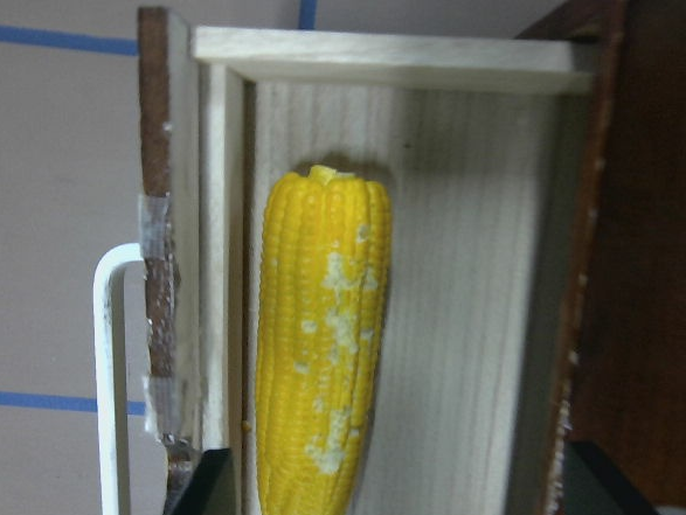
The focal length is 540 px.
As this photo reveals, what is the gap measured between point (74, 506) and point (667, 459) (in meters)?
0.390

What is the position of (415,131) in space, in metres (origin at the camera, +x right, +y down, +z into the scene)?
(0.033, -0.057, 0.244)

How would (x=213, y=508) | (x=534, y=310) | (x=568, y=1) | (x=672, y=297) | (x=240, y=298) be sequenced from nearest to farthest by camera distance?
(x=213, y=508)
(x=672, y=297)
(x=568, y=1)
(x=240, y=298)
(x=534, y=310)

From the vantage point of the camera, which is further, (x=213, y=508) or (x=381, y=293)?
(x=381, y=293)

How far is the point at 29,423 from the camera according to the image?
38.4 cm

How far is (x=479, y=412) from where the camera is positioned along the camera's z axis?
0.270m

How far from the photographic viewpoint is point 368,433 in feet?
0.886

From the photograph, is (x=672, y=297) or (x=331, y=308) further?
(x=331, y=308)

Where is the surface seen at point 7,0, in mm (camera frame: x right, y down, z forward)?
(-213, -163, 348)

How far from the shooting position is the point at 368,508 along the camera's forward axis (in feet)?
0.903

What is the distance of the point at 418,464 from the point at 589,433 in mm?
122

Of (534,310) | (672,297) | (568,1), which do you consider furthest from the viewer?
(534,310)

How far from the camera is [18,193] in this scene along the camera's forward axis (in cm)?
36.4

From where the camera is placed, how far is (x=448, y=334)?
263 mm

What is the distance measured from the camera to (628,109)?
0.514 feet

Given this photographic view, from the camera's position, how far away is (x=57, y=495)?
1.285 feet

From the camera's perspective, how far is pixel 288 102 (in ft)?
0.789

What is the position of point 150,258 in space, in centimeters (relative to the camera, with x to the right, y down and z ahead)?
(-6.4, 0.0, 18.2)

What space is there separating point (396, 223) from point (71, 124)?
0.789 feet

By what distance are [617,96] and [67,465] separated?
1.350 feet

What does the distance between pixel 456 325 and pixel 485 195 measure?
6.4 centimetres

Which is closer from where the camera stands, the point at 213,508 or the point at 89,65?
the point at 213,508

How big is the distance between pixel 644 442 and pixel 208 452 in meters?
0.135
